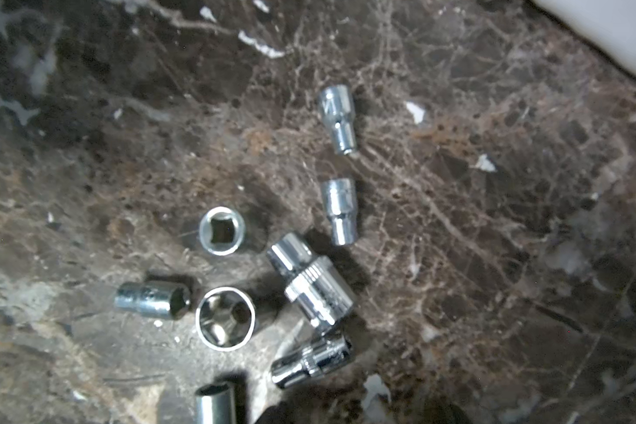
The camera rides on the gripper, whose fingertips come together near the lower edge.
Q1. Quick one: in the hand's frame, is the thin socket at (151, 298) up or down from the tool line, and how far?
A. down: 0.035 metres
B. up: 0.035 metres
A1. B. up: 0.035 metres

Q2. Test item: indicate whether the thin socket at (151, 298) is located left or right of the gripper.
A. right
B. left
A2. B. left

